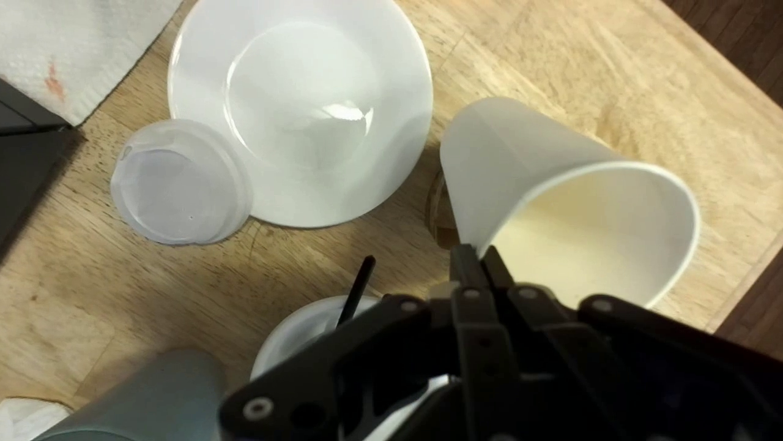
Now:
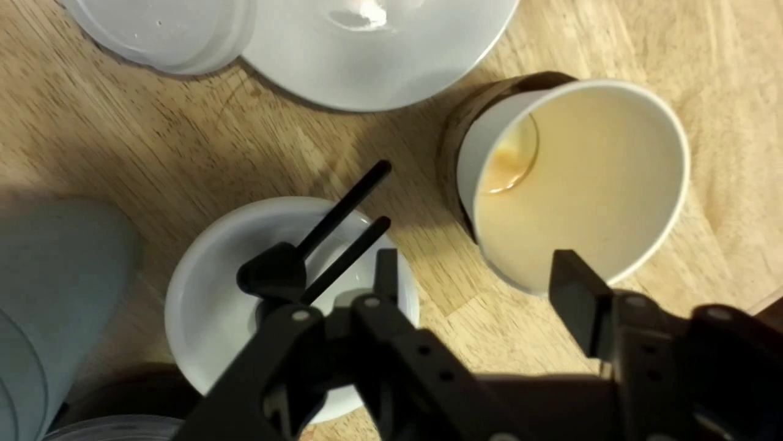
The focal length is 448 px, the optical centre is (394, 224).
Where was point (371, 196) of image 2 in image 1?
[375, 279]
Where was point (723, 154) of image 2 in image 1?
[662, 142]
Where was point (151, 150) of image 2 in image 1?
[211, 299]
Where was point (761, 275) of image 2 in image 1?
[753, 228]
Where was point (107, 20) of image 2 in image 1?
[158, 227]
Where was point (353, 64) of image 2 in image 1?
[329, 190]
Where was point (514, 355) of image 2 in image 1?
hidden
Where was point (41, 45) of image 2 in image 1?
[122, 254]
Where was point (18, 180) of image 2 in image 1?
[130, 351]
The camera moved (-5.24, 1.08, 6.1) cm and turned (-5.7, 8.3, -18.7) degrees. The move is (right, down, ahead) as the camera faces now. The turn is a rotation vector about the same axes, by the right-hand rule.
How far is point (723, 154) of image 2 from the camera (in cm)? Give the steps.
Same point in image 1: (662, 142)
Lens distortion: small
With the camera's turn undone = (662, 142) rotated by (5.7, -8.3, 18.7) degrees = (602, 179)
Disparity in x = 602 - 723 = -121 px
Pixels from centre = 602 - 394 = 208 px
Depth = (focal length * move right - pixels from centre * move ahead) / disparity = (448 * (-5.24) - 208 * 6.1) / (-121) = (-2347.52 - 1268.8) / (-121) = -3616.32 / (-121) = 29.9 cm
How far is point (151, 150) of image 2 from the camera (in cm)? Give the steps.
Same point in image 1: (211, 299)
Lens distortion: small
With the camera's turn undone = (211, 299) rotated by (5.7, -8.3, 18.7) degrees = (124, 181)
Disparity in y = 181 - 150 = 31 px
Pixels from centre = 181 - 224 = -43 px
Depth = (focal length * move down - pixels from centre * move ahead) / disparity = (448 * 1.08 - (-43) * 6.1) / 31 = (483.84 - (-262.3)) / 31 = 746.14 / 31 = 24.1 cm
